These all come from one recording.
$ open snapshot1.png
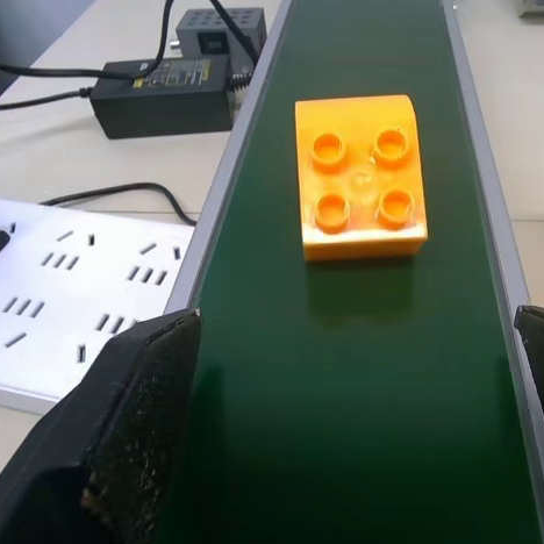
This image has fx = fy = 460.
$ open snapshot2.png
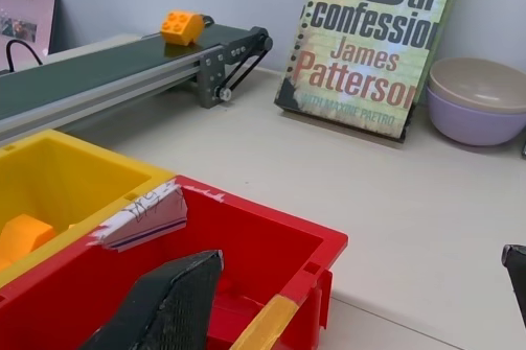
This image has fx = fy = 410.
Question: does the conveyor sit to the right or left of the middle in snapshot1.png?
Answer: Right

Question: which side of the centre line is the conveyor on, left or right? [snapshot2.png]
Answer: Left

